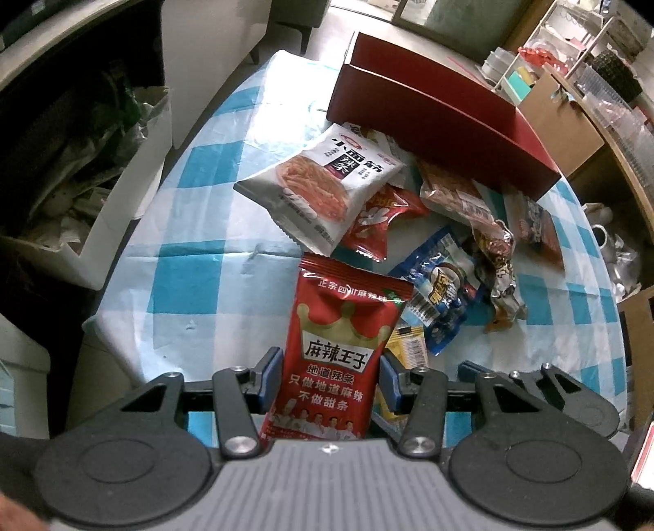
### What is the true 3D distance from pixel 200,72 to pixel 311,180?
~16 inches.

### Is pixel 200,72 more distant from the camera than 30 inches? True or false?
False.

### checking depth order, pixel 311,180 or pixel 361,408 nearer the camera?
Pixel 361,408.

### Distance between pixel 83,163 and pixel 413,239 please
~14 inches.

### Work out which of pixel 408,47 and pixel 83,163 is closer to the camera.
Pixel 83,163.

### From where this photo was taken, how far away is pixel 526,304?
~10 inches.

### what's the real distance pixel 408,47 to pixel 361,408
~66 inches.

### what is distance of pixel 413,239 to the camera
~10 inches.

